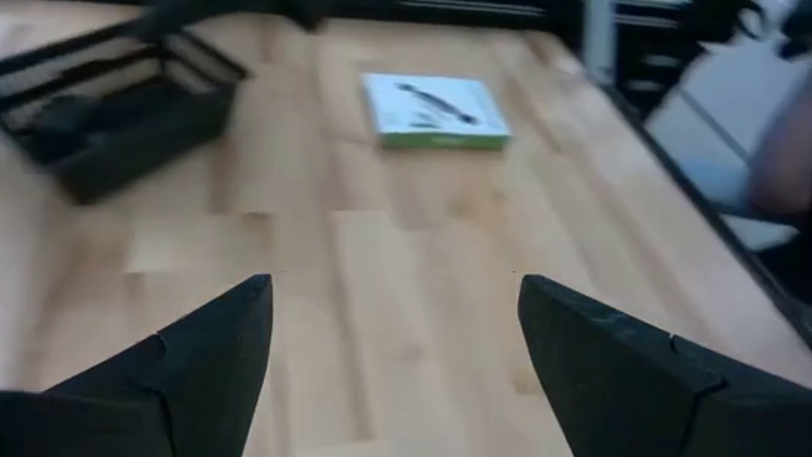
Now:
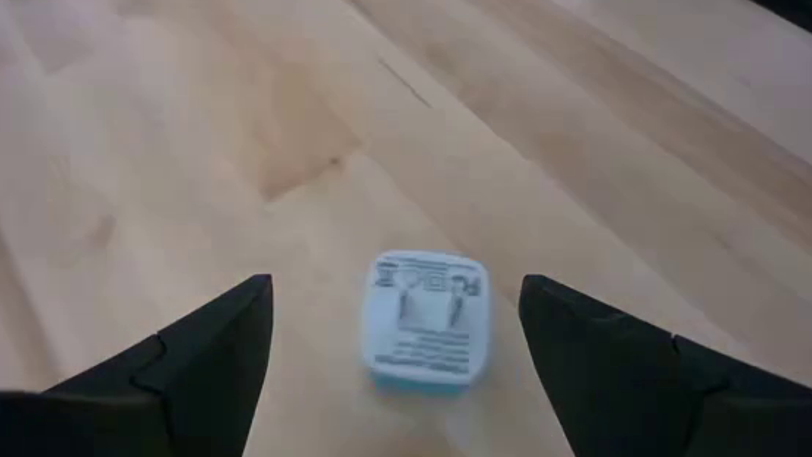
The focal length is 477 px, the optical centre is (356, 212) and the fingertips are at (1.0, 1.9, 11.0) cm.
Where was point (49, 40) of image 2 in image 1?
[402, 205]
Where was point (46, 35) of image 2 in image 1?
[401, 201]
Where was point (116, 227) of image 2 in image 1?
[423, 357]
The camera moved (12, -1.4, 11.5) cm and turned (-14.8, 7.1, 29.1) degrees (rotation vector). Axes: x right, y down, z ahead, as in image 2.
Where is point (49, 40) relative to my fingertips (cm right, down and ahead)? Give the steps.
Match in image 1: (402, 205)
Lens distortion: small
Corrected for the turn = (402, 205) rotated by (14.8, -7.1, -29.1) degrees = (304, 76)
Shift in x = 304 - 49 = 255 px
Pixels from centre = 304 - 356 = -52 px
Depth = (focal length · move right - pixels from centre · move ahead) / shift = (477 · 12 - (-52) · 11.5) / 255 = (5724 - (-598)) / 255 = 6322 / 255 = 24.8 cm
Right of the camera ≈ -16.2 cm
Down from the camera ≈ -9.1 cm
Offset = (right, down, depth) - fingertips = (-16.2, -9.1, 24.8) - (1.0, 1.9, 11.0) = (-17.2, -11.0, 13.8) cm
If I closed now, would that point be between the fingertips? no
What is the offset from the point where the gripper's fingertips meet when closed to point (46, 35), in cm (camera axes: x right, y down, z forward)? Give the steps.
Match in image 1: (401, 201)
Lens distortion: small
Corrected for the turn = (401, 201) rotated by (14.8, -7.1, -29.1) degrees = (301, 73)
Shift in x = 301 - 46 = 255 px
Pixels from centre = 301 - 356 = -55 px
Depth = (focal length · move right - pixels from centre · move ahead) / shift = (477 · 12 - (-55) · 11.5) / 255 = (5724 - (-632.5)) / 255 = 6356.5 / 255 = 24.9 cm
Right of the camera ≈ -16.4 cm
Down from the camera ≈ -9.4 cm
Offset = (right, down, depth) - fingertips = (-16.4, -9.4, 24.9) - (1.0, 1.9, 11.0) = (-17.4, -11.3, 13.9) cm
If I closed now, would that point be between the fingertips? no
